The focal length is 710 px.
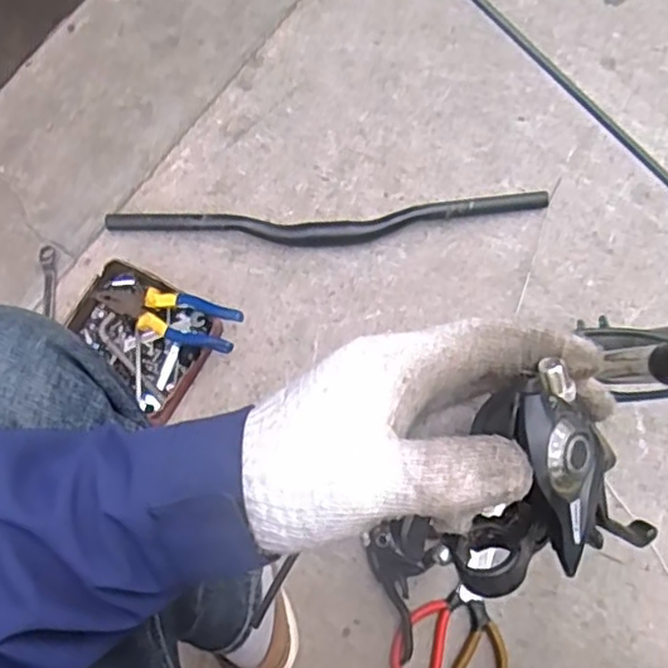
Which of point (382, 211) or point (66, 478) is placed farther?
point (382, 211)

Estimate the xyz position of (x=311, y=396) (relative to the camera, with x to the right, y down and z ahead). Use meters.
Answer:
(-0.009, 0.025, 0.288)

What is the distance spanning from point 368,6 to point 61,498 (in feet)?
2.881

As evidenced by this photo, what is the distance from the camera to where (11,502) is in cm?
28.8

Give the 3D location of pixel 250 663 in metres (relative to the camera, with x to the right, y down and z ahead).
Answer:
(-0.080, 0.315, 0.679)

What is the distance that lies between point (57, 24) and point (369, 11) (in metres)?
0.432

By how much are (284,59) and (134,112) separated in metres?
0.213

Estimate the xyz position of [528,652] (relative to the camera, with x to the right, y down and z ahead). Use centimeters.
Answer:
(21.1, 34.4, 76.7)

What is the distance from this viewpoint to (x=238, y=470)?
0.928ft

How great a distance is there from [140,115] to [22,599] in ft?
2.569

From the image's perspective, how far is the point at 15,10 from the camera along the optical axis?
0.914m

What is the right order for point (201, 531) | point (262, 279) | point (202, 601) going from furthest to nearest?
point (262, 279)
point (202, 601)
point (201, 531)

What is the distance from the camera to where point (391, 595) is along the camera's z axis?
0.765 m

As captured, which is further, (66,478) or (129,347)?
(129,347)

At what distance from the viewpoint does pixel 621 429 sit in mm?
820

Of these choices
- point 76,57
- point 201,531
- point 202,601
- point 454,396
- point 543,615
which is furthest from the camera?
point 76,57

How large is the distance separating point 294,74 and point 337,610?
0.677 m

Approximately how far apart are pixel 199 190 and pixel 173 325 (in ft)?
0.618

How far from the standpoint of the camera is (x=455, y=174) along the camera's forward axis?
91.5cm

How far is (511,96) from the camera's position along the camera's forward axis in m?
0.940

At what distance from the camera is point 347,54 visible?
0.956 m

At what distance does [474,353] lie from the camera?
29.1 centimetres

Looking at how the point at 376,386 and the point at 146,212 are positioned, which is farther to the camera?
the point at 146,212
